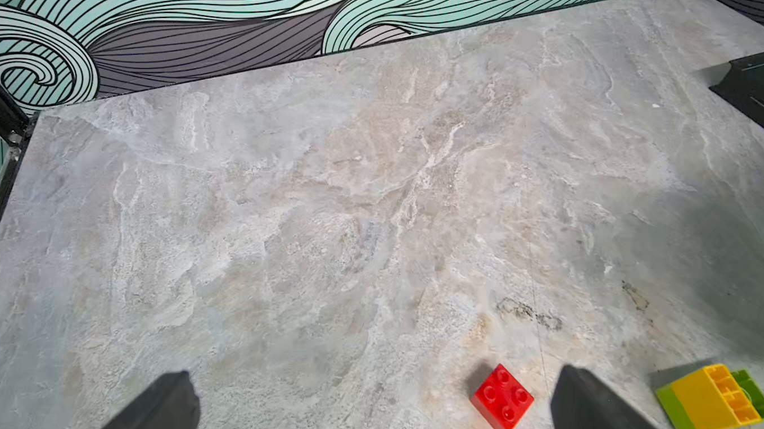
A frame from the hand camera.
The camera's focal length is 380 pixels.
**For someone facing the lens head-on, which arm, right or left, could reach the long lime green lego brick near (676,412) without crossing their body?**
left

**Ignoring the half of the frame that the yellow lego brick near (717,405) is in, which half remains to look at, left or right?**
left

